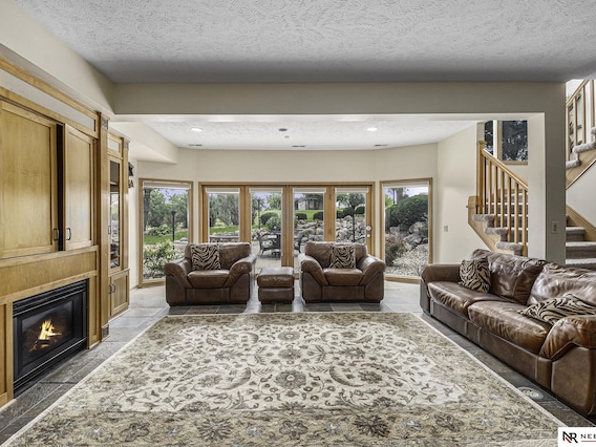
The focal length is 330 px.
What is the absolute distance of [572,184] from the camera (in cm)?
510

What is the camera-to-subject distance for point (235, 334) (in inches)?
149

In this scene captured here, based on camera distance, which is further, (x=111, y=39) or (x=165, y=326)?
(x=165, y=326)

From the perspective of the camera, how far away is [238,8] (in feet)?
8.02

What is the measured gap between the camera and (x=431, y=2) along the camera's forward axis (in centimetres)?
238

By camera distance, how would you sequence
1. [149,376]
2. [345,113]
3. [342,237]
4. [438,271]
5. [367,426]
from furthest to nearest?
[342,237]
[438,271]
[345,113]
[149,376]
[367,426]

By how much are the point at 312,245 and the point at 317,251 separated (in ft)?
0.52

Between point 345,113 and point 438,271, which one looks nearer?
point 345,113

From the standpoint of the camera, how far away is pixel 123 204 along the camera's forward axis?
4790 millimetres

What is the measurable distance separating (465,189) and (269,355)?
14.8ft

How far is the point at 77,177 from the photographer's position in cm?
320

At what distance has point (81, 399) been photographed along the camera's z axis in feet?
7.99

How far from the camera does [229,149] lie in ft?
23.3

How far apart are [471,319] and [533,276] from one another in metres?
0.86

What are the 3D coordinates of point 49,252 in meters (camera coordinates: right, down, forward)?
(-2.14, 0.25, 2.84)

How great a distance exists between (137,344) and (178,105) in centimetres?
268

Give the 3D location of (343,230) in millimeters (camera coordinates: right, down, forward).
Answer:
(1025, 153, 7379)

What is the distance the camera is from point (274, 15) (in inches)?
99.3

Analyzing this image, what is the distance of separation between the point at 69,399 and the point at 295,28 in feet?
11.0

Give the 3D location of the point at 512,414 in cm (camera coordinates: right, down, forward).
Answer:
(142, 127, 218)

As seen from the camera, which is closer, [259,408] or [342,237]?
[259,408]

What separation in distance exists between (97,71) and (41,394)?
3.01 m

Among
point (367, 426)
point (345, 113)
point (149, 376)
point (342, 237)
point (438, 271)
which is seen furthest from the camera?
point (342, 237)
